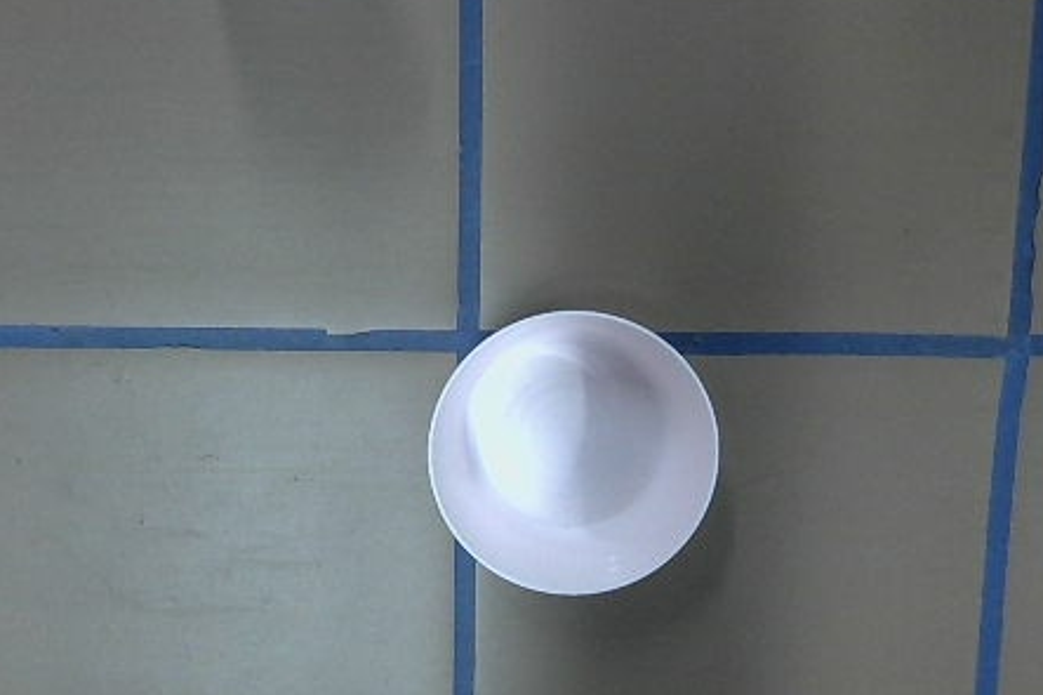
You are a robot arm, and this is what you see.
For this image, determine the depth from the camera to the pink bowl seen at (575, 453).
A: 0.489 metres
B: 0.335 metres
A
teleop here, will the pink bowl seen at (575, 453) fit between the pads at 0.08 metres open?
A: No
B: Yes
A
